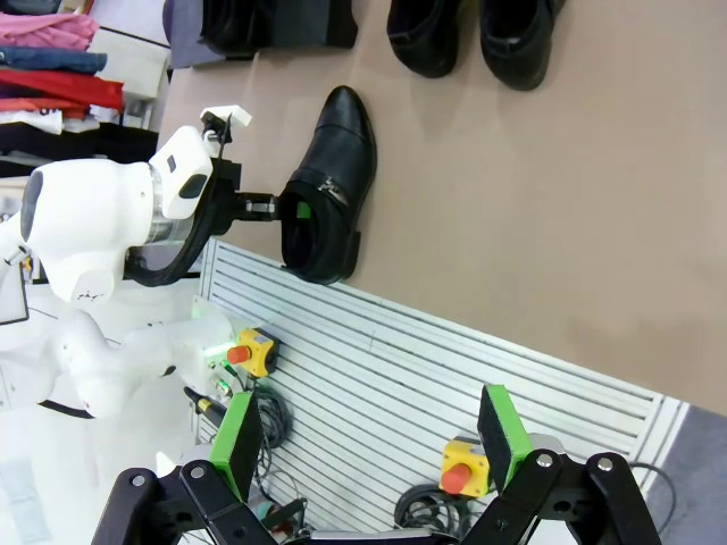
Which is farther from the spot the photo was taken from, the black shoe at 339,153 or the tan table at 557,217?
Answer: It would be the black shoe.
I'd like to know the width of the black shoe at 339,153.
Answer: Close to 10.3 cm.
Report the point-to-point distance between the tan table at 557,217 and the black shoe at 339,153.
Answer: Estimated: 27.9 cm.
